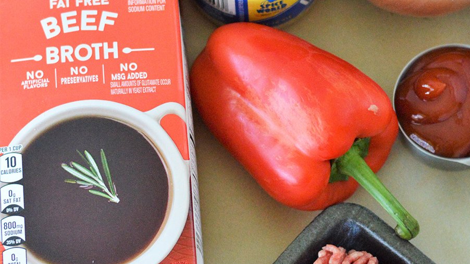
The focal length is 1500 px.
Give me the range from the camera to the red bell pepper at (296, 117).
roughly 71.7cm

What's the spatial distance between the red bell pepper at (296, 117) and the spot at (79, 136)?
roughly 10.3cm

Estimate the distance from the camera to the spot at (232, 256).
roughly 74.7cm

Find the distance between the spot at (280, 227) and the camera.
roughly 75.4cm

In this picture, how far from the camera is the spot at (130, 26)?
roughly 71.4cm

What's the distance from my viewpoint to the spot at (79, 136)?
roughly 70.0cm

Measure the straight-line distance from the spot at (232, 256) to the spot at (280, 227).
roughly 2.9cm

